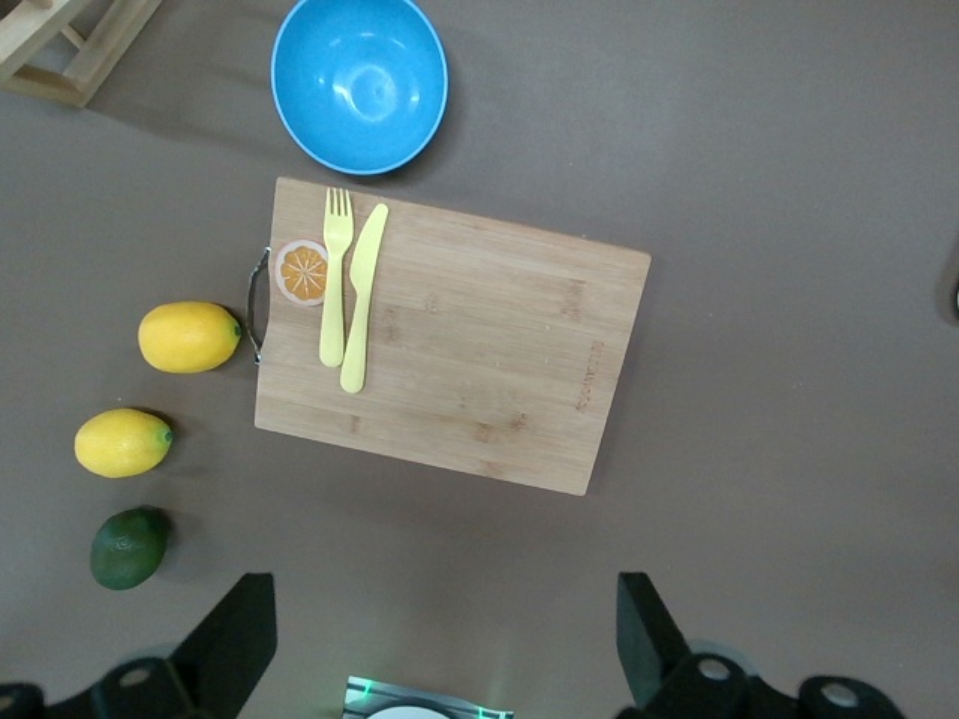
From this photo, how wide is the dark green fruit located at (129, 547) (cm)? 6.6 cm
